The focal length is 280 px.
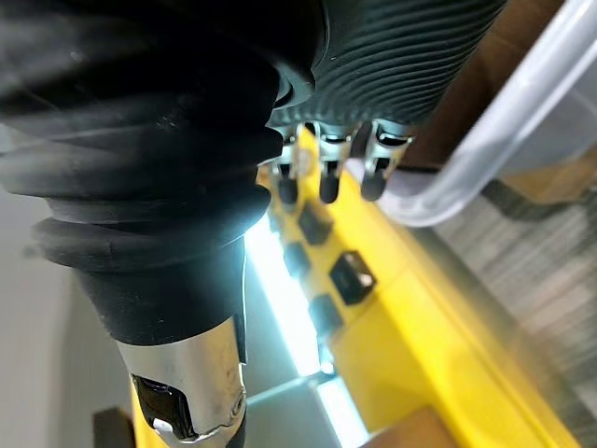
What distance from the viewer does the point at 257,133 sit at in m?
0.060

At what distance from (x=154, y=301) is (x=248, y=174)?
0.036 m

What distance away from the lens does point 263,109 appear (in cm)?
5.9

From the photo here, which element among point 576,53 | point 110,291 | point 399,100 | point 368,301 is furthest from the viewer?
point 368,301

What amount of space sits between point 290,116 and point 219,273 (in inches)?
2.40

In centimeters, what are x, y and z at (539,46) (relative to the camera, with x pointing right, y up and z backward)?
(12.5, 9.5, -14.0)

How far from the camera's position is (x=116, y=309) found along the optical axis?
0.065 meters

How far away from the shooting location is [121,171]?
0.047 meters

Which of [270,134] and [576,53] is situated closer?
[270,134]

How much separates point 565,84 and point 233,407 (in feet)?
0.787

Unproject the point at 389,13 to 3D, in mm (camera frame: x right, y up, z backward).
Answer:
(22, 50, -64)

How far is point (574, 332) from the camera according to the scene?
0.491 meters

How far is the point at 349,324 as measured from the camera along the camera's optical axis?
2.237ft

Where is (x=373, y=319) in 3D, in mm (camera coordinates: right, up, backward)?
(179, -186, -621)

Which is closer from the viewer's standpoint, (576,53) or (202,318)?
(202,318)

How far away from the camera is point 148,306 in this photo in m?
0.065

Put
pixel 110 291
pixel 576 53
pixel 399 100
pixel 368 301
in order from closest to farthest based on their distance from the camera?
1. pixel 110 291
2. pixel 399 100
3. pixel 576 53
4. pixel 368 301

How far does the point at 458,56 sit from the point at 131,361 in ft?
0.400

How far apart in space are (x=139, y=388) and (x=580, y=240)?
0.660 meters

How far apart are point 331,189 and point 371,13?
12.9cm

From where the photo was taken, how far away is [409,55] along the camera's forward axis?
0.247ft

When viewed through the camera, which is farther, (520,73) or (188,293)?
(520,73)

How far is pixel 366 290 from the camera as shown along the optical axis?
62.5 cm
